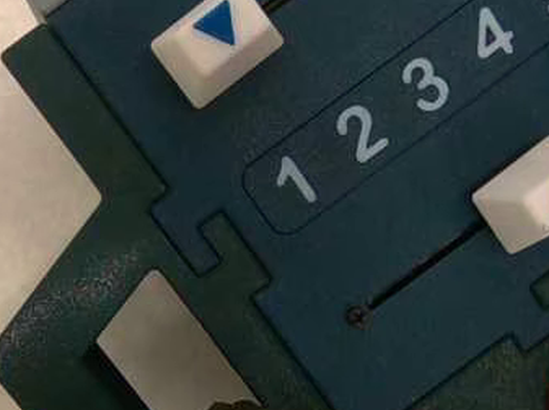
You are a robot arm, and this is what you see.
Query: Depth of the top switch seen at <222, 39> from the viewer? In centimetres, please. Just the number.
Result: 11.2
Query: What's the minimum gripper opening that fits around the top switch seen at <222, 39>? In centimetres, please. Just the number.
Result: 1.8
